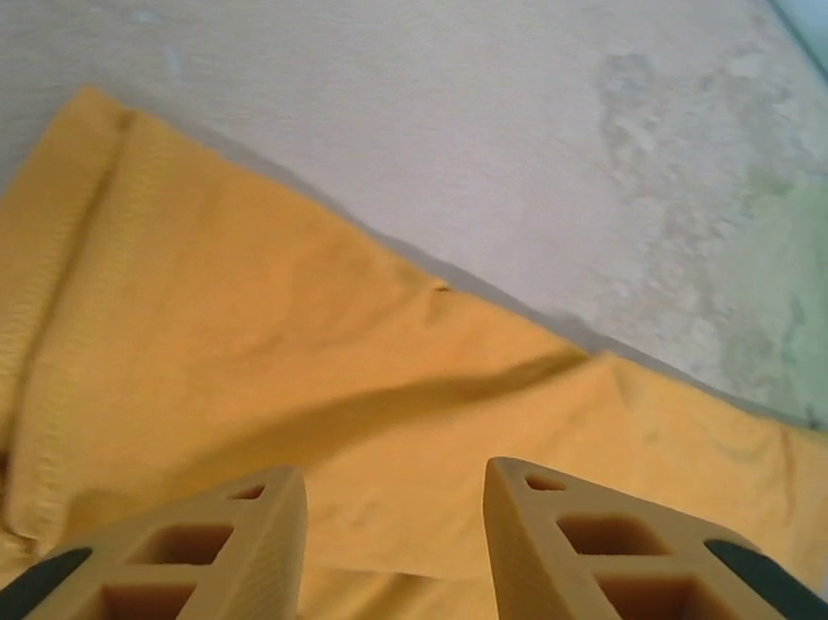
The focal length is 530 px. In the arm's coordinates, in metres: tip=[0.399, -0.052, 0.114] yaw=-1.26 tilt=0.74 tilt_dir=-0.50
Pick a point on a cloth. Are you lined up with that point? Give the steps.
Cloth: pixel (175, 327)
Where the gripper would land if it went straight down: (231, 400)
Gap right in the image ~ -0.018 m
Gap up in the image ~ 0.024 m
Image right, in the arm's axes = (cos(yaw), sin(yaw)) = (cos(-1.26), sin(-1.26)) = (0.306, -0.952)
Image up, in the arm's axes = (-sin(yaw), cos(yaw)) = (0.952, 0.306)
Move = gap right * image right + gap up * image up = -0.018 * (0.306, -0.952) + 0.024 * (0.952, 0.306) = (0.017, 0.024) m
Goal = tip + move = (0.399, -0.052) + (0.017, 0.024) = (0.416, -0.028) m
Distance to move = sqrt(0.017**2 + 0.024**2) = 0.029 m
Lined up (within 0.02 m)? 0.029 >= 0.02, so no
